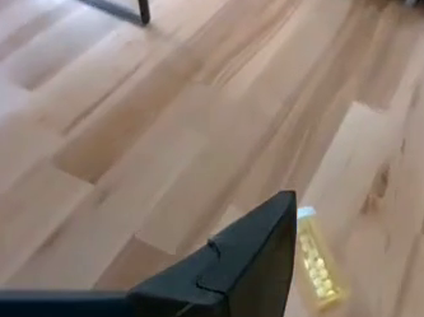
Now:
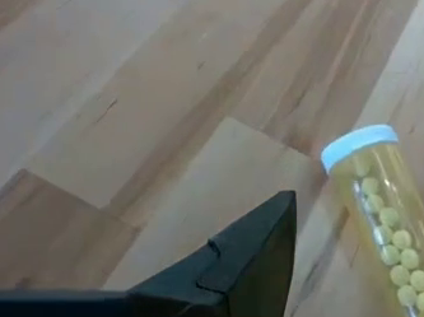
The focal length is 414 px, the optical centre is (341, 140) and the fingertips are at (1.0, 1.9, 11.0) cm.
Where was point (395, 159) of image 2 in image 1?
[314, 226]
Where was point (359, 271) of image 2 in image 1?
[297, 283]
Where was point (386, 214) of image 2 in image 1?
[312, 252]
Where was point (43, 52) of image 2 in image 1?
[137, 174]
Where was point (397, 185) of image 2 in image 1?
[315, 239]
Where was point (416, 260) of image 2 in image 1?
[326, 274]
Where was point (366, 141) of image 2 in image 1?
[302, 215]
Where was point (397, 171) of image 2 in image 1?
[316, 232]
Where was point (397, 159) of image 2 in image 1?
[316, 226]
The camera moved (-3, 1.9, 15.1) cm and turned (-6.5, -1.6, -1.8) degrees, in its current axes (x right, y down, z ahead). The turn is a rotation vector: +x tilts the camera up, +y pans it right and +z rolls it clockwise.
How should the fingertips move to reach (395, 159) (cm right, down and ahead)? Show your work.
Same point in image 1: (314, 226)
Lens distortion: small
Corrected for the turn = (314, 226) rotated by (6.5, 1.6, 1.8) degrees = (324, 177)
Disparity in x = 324 - 395 = -71 px
Pixels from centre = 324 - 341 = -17 px
Depth = (focal length * move right - pixels from centre * move ahead) / disparity = (414 * (-3) - (-17) * 15.1) / (-71) = (-1242 - (-256.7)) / (-71) = -985.3 / (-71) = 13.9 cm
Right of the camera = (x - centre x) * depth / focal length = (395 - 341) * 13.9 / 414 = 1.8 cm
Down from the camera = (y - centre y) * depth / focal length = (159 - 140) * 13.9 / 414 = 0.6 cm
Offset = (right, down, depth) - fingertips = (1.8, 0.6, 13.9) - (1.0, 1.9, 11.0) = (0.8, -1.3, 2.9) cm
Is that point where the fingertips would close? no
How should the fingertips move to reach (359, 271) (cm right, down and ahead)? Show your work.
Same point in image 1: (297, 283)
Lens distortion: small
Corrected for the turn = (297, 283) rotated by (6.5, 1.6, 1.8) degrees = (306, 231)
Disparity in x = 306 - 359 = -53 px
Pixels from centre = 306 - 341 = -35 px
Depth = (focal length * move right - pixels from centre * move ahead) / disparity = (414 * (-3) - (-35) * 15.1) / (-53) = (-1242 - (-528.5)) / (-53) = -713.5 / (-53) = 13.5 cm
Right of the camera = (x - centre x) * depth / focal length = (359 - 341) * 13.5 / 414 = 0.6 cm
Down from the camera = (y - centre y) * depth / focal length = (271 - 140) * 13.5 / 414 = 4.3 cm
Offset = (right, down, depth) - fingertips = (0.6, 4.3, 13.5) - (1.0, 1.9, 11.0) = (-0.4, 2.4, 2.5) cm
Is that point where the fingertips would close? no
